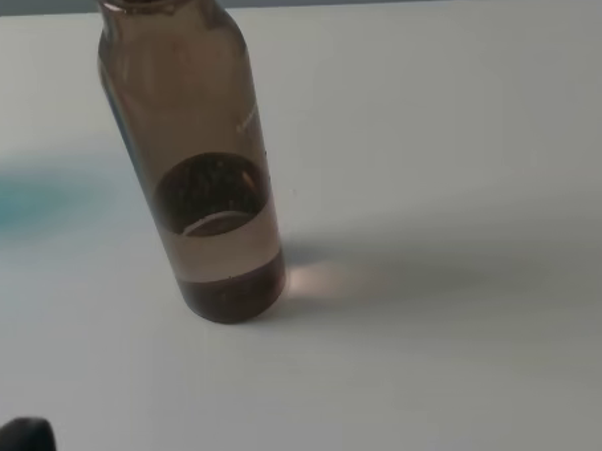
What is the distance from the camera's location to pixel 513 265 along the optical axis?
459 mm

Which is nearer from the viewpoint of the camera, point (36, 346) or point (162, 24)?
point (162, 24)

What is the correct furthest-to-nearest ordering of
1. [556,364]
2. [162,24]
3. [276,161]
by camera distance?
[276,161] > [556,364] > [162,24]

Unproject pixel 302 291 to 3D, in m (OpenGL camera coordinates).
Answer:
(0.001, -0.037, -0.460)

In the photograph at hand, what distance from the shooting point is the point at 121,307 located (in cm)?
46.6

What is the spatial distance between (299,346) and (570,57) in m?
0.306

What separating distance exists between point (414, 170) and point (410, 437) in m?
0.186

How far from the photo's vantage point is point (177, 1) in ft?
1.036

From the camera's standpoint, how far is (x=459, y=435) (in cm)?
39.4

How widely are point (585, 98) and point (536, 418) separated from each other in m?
0.251

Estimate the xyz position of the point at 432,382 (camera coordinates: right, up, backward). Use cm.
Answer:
(6.8, -8.1, -41.4)

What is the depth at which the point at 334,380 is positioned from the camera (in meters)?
0.421

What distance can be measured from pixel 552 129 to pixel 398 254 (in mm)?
148

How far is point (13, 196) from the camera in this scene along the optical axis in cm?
53.3

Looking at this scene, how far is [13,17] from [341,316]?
0.398 meters

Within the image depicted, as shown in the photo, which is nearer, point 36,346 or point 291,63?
point 36,346

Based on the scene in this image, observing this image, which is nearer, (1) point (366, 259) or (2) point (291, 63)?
(1) point (366, 259)

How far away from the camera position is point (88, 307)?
18.43 inches

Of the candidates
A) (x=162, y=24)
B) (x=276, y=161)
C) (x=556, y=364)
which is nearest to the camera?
(x=162, y=24)

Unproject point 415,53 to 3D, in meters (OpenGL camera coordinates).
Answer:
(0.085, 0.128, -0.598)

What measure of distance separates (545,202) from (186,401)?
0.798 feet

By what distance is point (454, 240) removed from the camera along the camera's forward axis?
47.5 centimetres

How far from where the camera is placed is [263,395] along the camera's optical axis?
0.419 m
